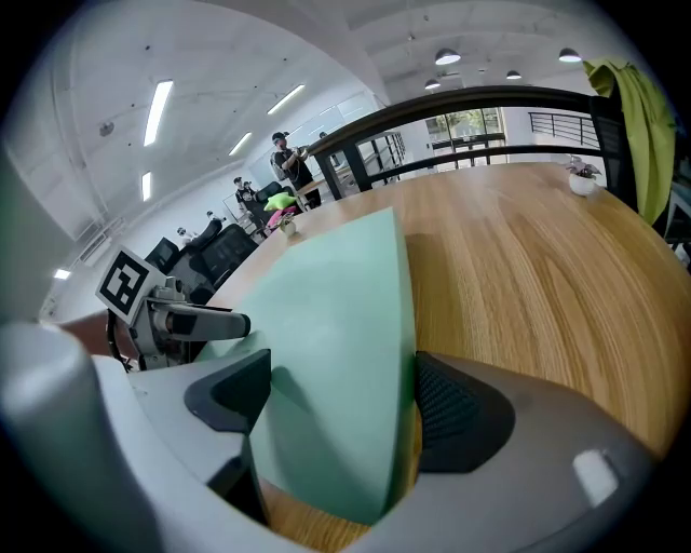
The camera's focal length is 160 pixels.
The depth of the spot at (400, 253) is 0.13 meters.
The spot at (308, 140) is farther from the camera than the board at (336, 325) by 4.00 meters.
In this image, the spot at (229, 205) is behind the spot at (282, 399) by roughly 4.52 meters.
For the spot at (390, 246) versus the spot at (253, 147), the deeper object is the spot at (253, 147).
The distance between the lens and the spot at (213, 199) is 4.13 meters.
